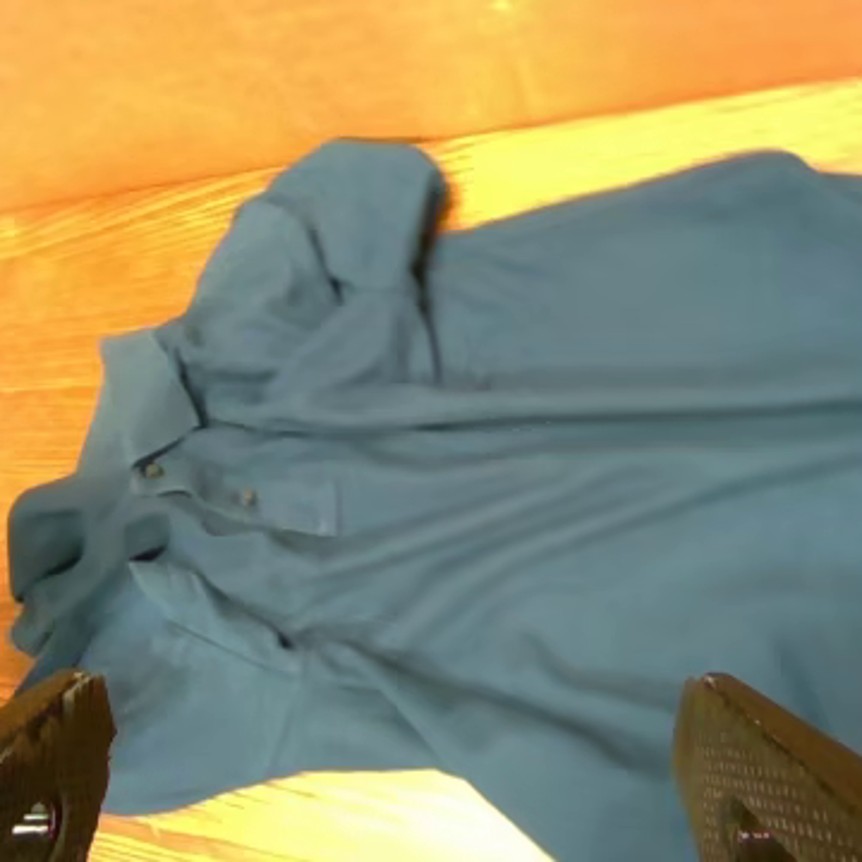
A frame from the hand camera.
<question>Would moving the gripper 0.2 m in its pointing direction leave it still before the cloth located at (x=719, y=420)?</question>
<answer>yes</answer>
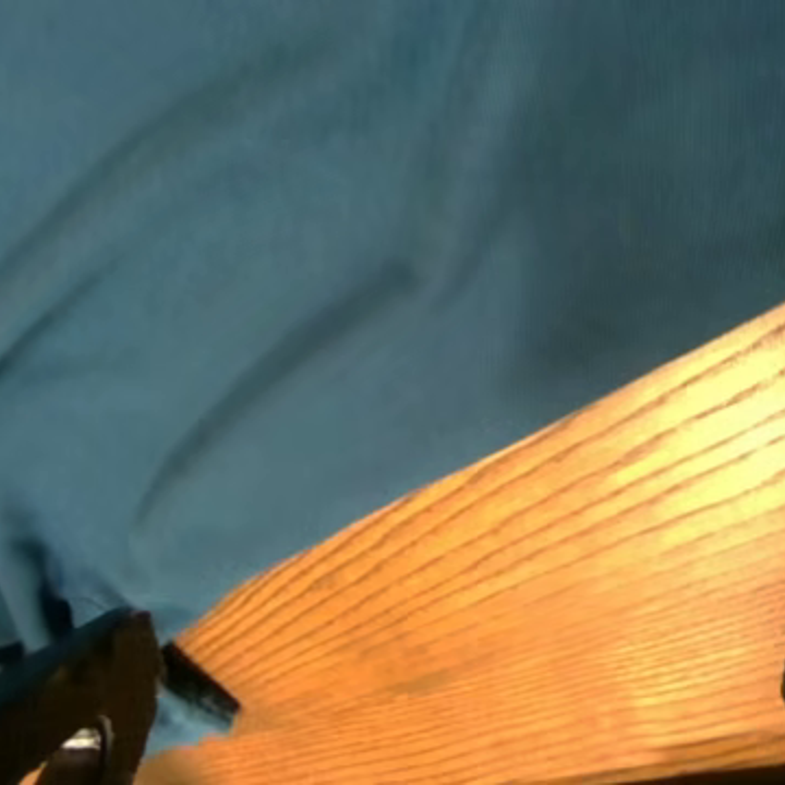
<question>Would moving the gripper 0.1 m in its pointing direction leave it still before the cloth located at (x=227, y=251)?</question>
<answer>yes</answer>
